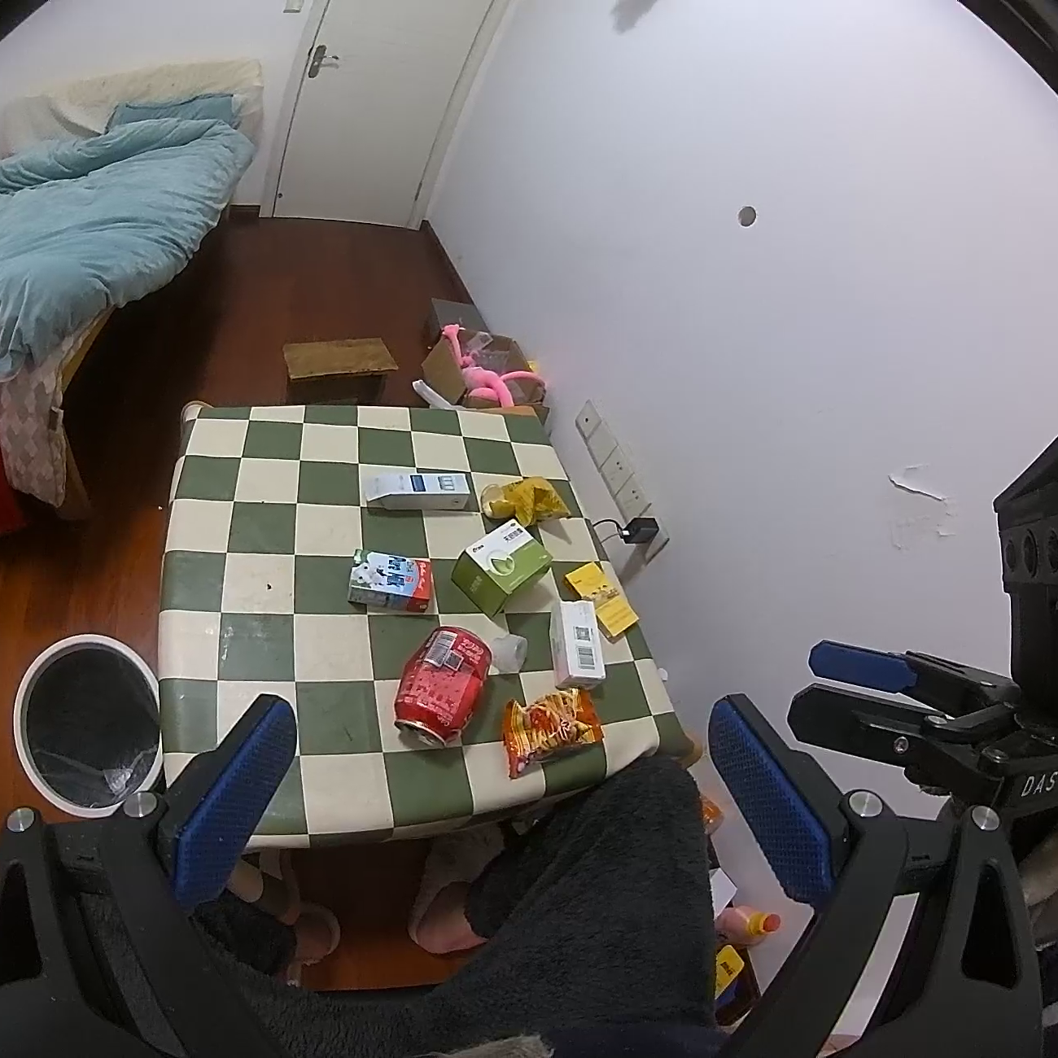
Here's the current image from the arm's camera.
The width across the soda can at pixel 443,686 works out to 0.08 m.
The span of the milk carton at pixel 390,580 along its longest direction is 0.09 m.
Straight-line distance, the soda can at pixel 443,686 to the orange snack wrapper at pixel 551,727: 0.12 m.
Measured from the camera, the closer of the white-rimmed bin at pixel 89,727 and the green-and-cream checkered table at pixel 238,570 is the green-and-cream checkered table.
The estimated width of the milk carton at pixel 390,580 is 0.06 m.
Checking the milk carton at pixel 390,580 against the soda can at pixel 443,686, the farther from the camera turns out to be the milk carton.
In this image, the depth of the green box at pixel 500,564 is roughly 0.54 m.
